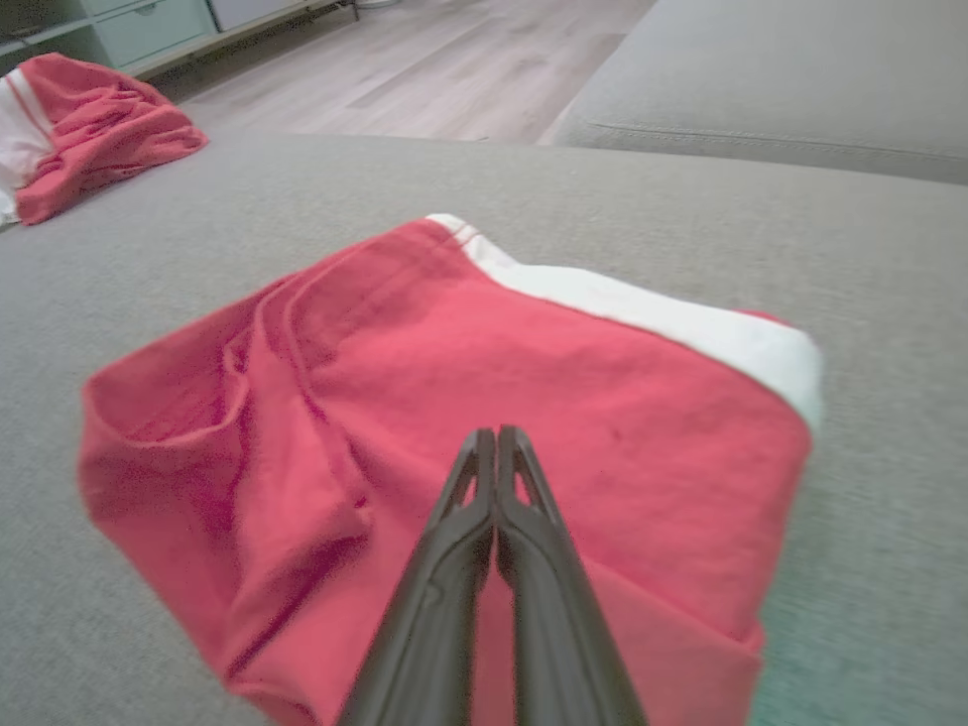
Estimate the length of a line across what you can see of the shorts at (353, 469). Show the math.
Actual size ≈ 17.7 cm
Endpoints: (78, 469), (802, 469)
Apparent size = 802 − 78 = 724 px
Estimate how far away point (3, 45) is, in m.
1.371
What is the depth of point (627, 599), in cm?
10.9
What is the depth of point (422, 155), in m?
0.358
